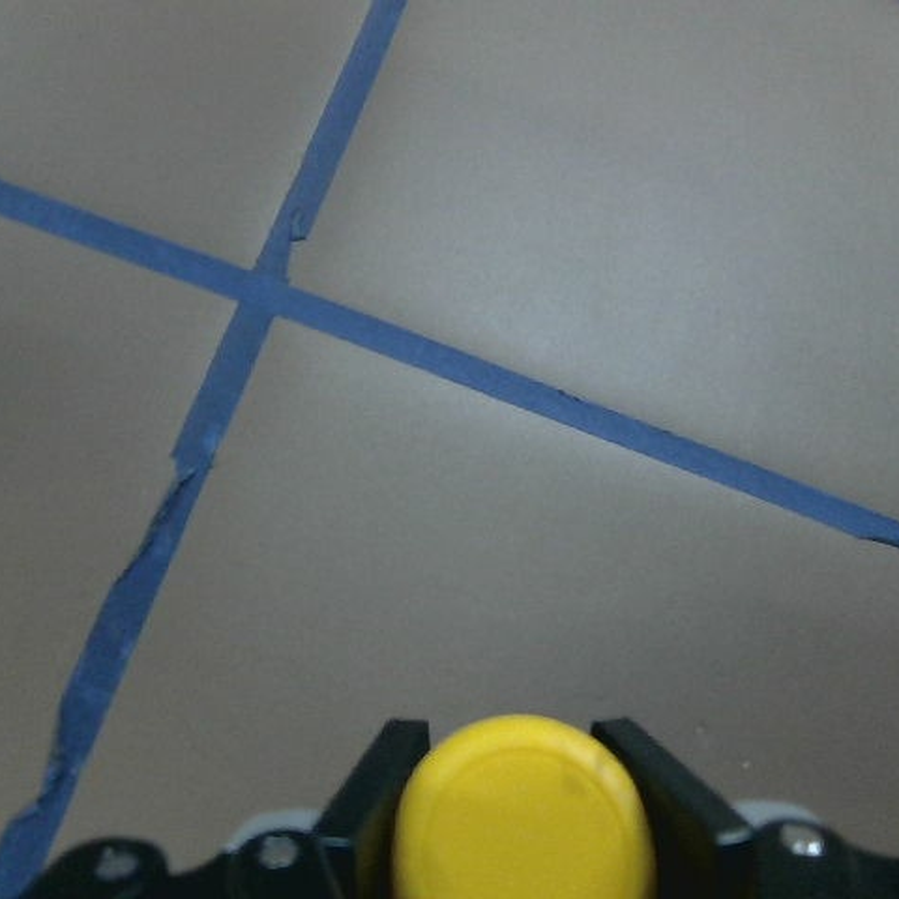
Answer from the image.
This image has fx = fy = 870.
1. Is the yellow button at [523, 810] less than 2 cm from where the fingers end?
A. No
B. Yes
A.
